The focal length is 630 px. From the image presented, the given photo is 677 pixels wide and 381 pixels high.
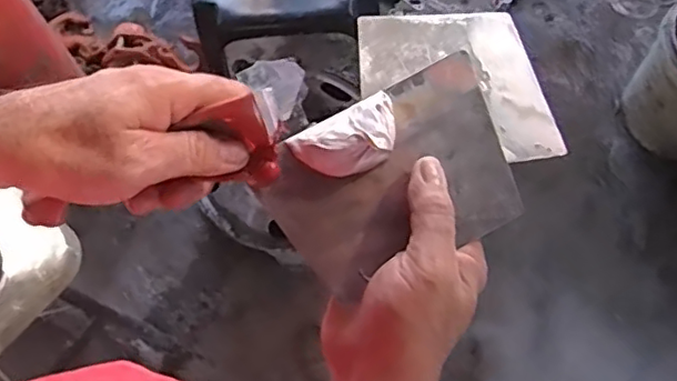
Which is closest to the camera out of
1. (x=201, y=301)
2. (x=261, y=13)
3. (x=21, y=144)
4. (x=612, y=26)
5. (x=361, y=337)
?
(x=21, y=144)

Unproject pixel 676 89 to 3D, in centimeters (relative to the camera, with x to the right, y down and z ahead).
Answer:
(78.8, -23.5, 147.0)

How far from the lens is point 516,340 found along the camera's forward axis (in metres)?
1.484

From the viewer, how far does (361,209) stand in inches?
13.81

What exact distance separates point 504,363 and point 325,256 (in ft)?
4.036

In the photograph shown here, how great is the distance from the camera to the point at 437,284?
0.315 m

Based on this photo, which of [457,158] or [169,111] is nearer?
[169,111]

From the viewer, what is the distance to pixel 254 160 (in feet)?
1.148

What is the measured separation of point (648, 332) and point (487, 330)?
0.388 m

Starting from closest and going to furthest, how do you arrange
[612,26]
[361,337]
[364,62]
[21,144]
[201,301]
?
[21,144] → [361,337] → [364,62] → [201,301] → [612,26]

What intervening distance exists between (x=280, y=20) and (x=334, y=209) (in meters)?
1.054

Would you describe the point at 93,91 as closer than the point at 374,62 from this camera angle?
Yes

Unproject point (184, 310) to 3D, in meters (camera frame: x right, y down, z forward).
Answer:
(-0.356, 0.277, 1.474)

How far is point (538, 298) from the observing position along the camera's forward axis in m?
1.531

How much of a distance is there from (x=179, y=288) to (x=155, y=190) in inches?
46.64

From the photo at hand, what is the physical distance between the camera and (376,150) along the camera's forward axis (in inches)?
13.58

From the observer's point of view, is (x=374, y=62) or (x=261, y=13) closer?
(x=374, y=62)

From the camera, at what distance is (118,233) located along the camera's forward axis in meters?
1.618

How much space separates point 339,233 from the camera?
35.0cm

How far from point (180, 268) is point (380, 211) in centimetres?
124.8

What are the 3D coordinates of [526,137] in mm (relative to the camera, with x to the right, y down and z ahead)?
(122, -35, 410)

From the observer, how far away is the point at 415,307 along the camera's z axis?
31.2 cm

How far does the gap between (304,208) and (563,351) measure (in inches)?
51.27
